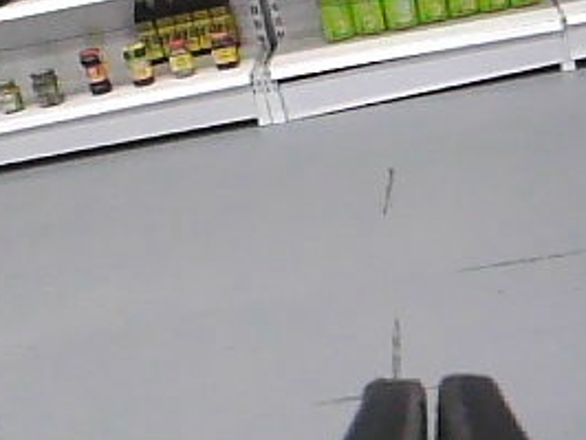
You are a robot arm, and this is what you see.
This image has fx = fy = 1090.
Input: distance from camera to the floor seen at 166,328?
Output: The camera is 224.3 centimetres from the floor seen at 166,328.
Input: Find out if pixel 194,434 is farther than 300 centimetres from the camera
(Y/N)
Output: N
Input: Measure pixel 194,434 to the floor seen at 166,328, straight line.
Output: Somewhere around 41.1 centimetres.
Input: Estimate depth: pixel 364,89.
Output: Roughly 325.1 centimetres.
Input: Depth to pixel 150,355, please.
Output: The camera is 216.2 centimetres from pixel 150,355.
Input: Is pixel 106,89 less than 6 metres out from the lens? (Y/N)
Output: Y
